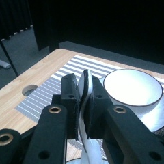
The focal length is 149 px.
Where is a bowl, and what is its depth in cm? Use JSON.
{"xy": [132, 86], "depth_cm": 34.2}
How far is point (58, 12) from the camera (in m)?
1.559
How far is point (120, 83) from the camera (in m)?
0.345
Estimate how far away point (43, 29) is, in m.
1.434
